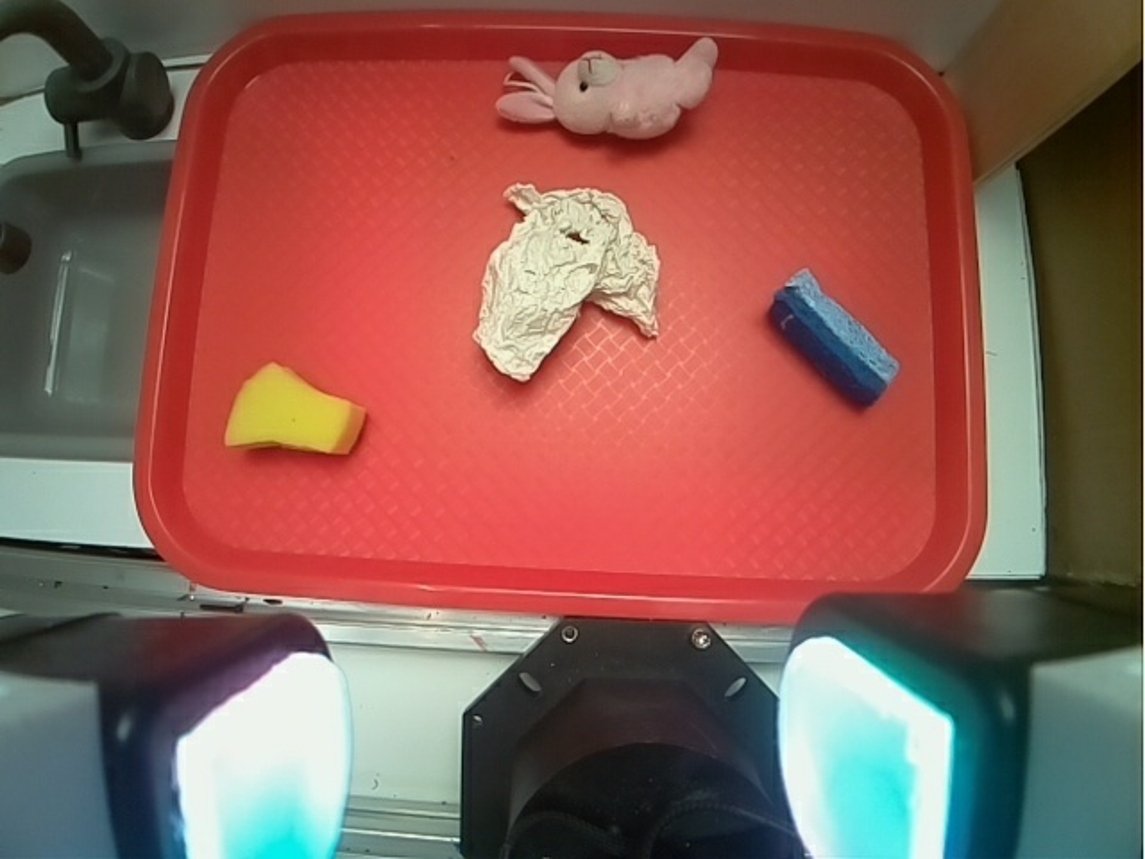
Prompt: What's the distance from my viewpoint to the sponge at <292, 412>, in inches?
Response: 11.4 inches or so.

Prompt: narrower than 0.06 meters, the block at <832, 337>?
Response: yes

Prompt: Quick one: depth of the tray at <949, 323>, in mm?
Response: Its depth is about 298 millimeters.

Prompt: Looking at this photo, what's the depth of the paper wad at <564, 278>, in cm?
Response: Depth: 29.3 centimeters.

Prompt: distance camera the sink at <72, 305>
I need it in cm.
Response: Close to 32.1 centimeters.

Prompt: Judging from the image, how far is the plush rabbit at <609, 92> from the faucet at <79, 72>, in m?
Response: 0.284 meters

